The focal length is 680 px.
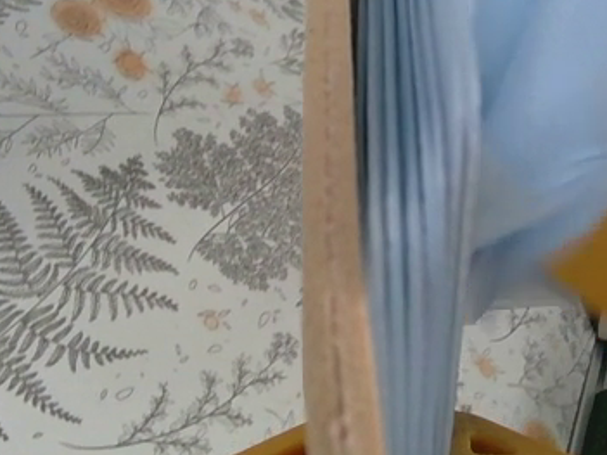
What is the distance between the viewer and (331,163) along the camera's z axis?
0.211 feet

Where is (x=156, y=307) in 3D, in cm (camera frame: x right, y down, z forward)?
(-7.0, 3.8, 34.2)

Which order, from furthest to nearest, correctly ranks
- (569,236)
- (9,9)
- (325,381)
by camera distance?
1. (9,9)
2. (569,236)
3. (325,381)

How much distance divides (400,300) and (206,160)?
0.354 meters

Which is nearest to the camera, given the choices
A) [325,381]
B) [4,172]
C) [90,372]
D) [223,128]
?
[325,381]

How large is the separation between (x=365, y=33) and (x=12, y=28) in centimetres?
35.2

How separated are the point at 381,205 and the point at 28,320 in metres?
0.274

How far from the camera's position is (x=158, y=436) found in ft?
1.024

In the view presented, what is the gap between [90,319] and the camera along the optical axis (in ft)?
1.053

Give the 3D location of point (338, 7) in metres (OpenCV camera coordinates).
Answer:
(0.004, -0.023, 0.071)

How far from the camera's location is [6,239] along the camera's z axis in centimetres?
31.7

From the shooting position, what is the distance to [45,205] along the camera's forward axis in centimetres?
33.6

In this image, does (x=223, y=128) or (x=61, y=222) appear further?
(x=223, y=128)

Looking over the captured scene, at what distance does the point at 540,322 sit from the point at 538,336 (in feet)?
0.050

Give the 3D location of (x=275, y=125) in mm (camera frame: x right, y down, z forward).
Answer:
(-18, -68, 457)

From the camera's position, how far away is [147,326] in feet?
1.098

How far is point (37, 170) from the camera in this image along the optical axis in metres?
0.342

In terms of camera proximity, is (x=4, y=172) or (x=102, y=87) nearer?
(x=4, y=172)

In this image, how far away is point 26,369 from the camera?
295mm

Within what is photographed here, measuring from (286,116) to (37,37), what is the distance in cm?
16.1

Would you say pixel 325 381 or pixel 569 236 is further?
pixel 569 236

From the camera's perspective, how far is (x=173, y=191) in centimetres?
38.3

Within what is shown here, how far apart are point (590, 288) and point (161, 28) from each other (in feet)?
1.259
